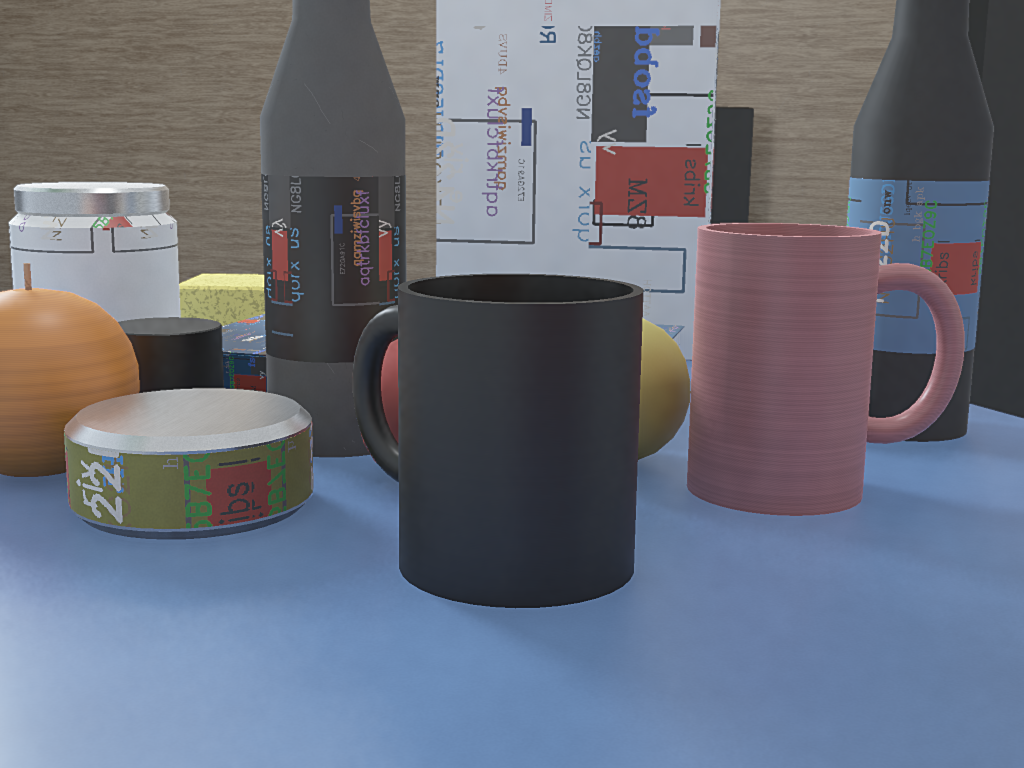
Operator: What distance is the point at [724, 3] from the camera at?
Robot: 3179 millimetres
Operator: What distance is the point at [111, 743] from the camera at?
Robot: 274 millimetres
Operator: What distance is the mug at pixel [799, 364] from the camera at?
Robot: 433 millimetres
Operator: What distance is the can at pixel [189, 462] from the camera at?
Robot: 402 millimetres
Operator: What distance is the point at [702, 452] from the camera at?
Robot: 460 millimetres
Operator: What distance is the point at [996, 197] from the camera at?
Robot: 2137 millimetres
Operator: how far away is the point at [743, 164] from the camera in this shot
Robot: 3086 millimetres
Operator: How far is the point at [524, 551] from me, looking through this camera?
Robot: 352 millimetres
